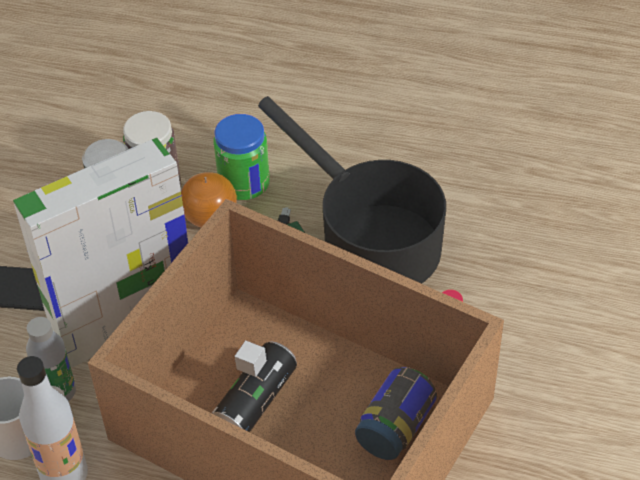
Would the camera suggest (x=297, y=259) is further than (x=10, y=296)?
No

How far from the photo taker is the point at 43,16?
228.6cm

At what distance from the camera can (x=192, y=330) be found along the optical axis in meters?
1.815

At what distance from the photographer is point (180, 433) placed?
1616 millimetres

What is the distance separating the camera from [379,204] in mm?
1988

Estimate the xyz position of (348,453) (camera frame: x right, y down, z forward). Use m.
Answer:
(0.036, 0.269, 1.722)

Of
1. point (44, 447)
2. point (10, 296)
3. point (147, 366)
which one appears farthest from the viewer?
point (10, 296)

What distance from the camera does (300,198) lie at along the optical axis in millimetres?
2007

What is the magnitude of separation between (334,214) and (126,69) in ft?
1.572

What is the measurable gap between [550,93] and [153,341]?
79.2 cm

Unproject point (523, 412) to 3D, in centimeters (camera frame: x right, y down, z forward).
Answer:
(26.2, 22.2, 175.9)

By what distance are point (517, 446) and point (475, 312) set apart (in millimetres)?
198

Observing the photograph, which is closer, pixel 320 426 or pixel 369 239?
pixel 320 426

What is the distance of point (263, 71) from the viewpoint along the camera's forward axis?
86.07 inches

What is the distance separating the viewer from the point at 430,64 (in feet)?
7.179

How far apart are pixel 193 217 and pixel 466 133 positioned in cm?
45.0

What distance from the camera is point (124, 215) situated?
1.675 meters
